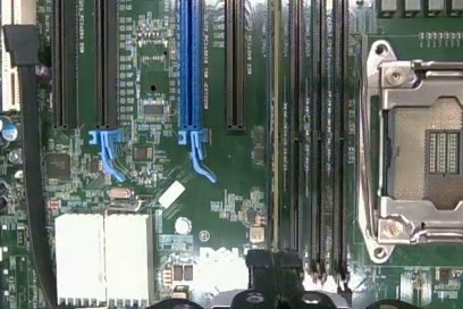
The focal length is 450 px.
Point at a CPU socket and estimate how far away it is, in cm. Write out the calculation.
Location: (444, 124)
Edge pixels: (443, 61), (443, 242)
Size in pixels = 242 − 61 = 181 px
Real size ≈ 8.2 cm
Depth = focal length × real size ÷ size in pixels = 450 × 8.2 ÷ 181 = 20.4 cm
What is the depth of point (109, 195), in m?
0.215
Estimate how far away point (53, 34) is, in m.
0.208
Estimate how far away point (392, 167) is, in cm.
20.5
